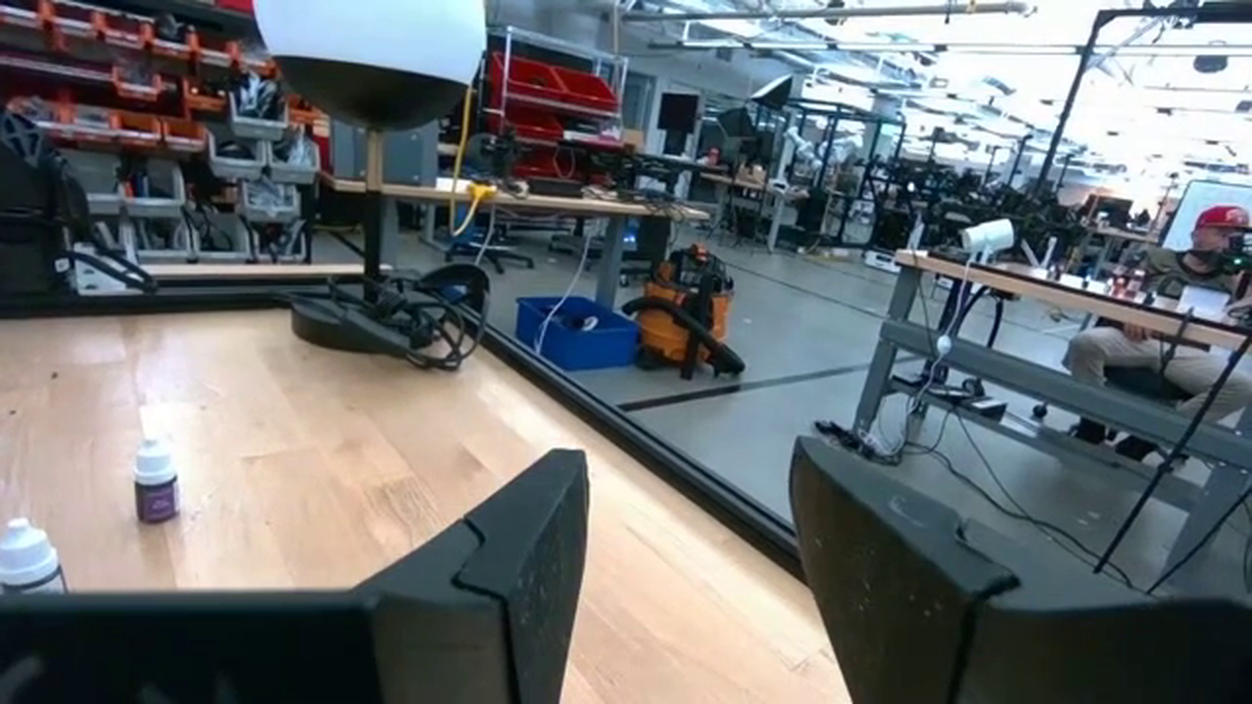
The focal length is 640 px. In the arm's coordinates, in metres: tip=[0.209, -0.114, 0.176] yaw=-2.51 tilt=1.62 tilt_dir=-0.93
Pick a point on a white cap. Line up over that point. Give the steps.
White cap: at (28, 554)
Where the gripper would land: below the image
Gap right in the image ≈ -0.240 m
Gap up in the image ≈ 0.124 m
Image right, in the arm's axes = (cos(yaw), sin(yaw)) = (cos(-2.51), sin(-2.51)) = (-0.807, -0.590)
Image up, in the arm's axes = (-sin(yaw), cos(yaw)) = (0.590, -0.807)
Move = gap right × image right + gap up × image up = -0.240 × (-0.807, -0.590) + 0.124 × (0.590, -0.807) = (0.267, 0.042) m
New position = tip + move = (0.209, -0.114) + (0.267, 0.042) = (0.476, -0.072) m
Length of the move = √(0.267² + 0.042²) = 0.270 m
Lined up before the move (within 0.02 m)? 0.270 ≥ 0.02, so no
